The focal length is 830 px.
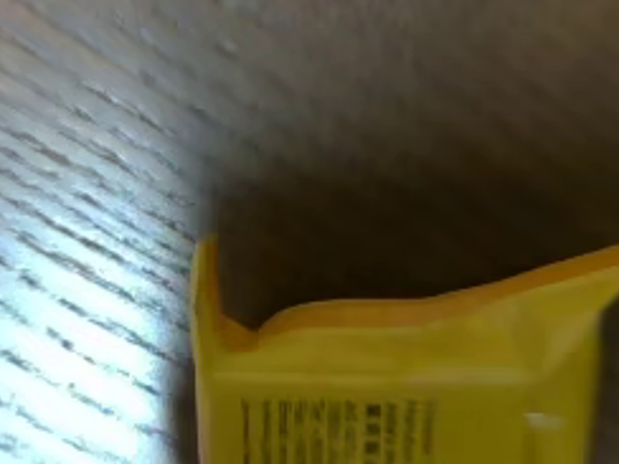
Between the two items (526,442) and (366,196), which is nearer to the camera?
(526,442)

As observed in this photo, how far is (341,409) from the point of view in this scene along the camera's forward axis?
0.093 meters

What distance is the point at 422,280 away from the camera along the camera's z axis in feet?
0.384

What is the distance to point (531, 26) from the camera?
11.0 centimetres

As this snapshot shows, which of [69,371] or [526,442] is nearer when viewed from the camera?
[526,442]

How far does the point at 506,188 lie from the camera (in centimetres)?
11.4

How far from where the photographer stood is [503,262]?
11.6cm

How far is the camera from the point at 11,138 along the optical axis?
0.119m

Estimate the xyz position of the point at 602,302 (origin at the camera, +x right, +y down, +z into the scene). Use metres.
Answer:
(0.037, 0.009, 0.099)

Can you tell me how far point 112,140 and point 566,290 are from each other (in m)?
0.064

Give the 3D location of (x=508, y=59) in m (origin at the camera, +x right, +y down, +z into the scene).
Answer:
(0.027, -0.023, 0.111)

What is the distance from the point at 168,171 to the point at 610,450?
77 millimetres

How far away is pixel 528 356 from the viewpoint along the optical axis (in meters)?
0.095

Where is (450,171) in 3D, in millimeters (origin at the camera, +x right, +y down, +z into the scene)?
(20, -8, 114)

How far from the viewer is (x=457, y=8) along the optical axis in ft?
0.362

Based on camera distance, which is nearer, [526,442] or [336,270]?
[526,442]

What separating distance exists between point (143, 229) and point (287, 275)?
21mm

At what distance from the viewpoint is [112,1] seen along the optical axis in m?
0.115

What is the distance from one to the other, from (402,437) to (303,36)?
54 millimetres

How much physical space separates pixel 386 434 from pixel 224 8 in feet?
0.194
